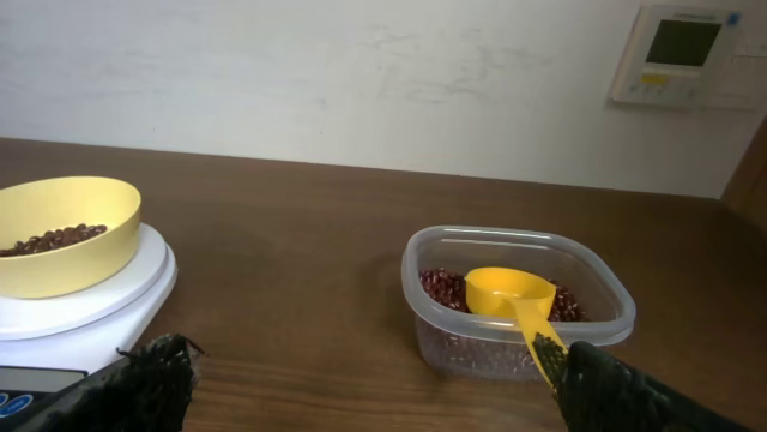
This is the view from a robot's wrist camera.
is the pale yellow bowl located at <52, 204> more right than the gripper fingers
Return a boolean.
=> False
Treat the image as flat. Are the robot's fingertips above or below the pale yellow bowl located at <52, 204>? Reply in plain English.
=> In the image, the robot's fingertips are below the pale yellow bowl located at <52, 204>.
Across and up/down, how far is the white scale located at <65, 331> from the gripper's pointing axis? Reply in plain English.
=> In the tool frame, pointing the fingers straight at the white scale located at <65, 331> calls for a shift of 22.1 cm to the left and 11.4 cm down.
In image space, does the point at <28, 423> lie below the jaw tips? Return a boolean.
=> True.
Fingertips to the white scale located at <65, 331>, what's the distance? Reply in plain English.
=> 28.4 cm.
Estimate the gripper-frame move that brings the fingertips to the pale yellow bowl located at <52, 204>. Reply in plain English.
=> It's 28.3 cm to the left, 5.8 cm down and 23.1 cm forward in the gripper's frame.
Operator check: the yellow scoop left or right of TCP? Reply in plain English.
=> Pretty sure it's right.
